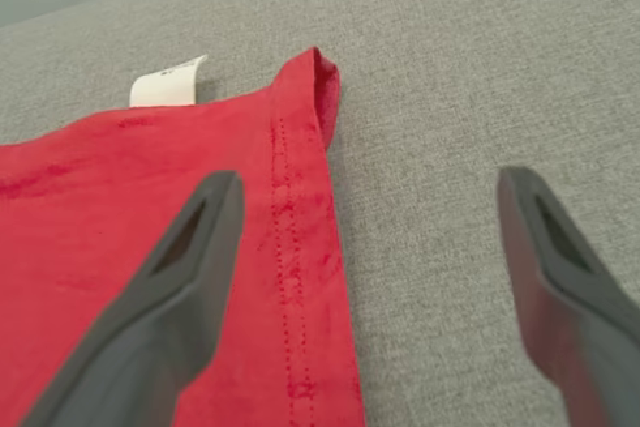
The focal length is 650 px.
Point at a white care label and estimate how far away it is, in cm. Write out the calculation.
Position in the image: (164, 88)
Edge pixels: (129, 103), (194, 80)
Size in the image = sqrt((194 - 129)**2 + (103 - 80)**2) = 69 px
Physical size ~ 2.9 cm
Depth = focal length * physical size / size in the image = 650 * 2.9 / 69 = 27.3 cm
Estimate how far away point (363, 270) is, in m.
0.19
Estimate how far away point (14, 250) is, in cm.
23.0
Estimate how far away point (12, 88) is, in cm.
33.5
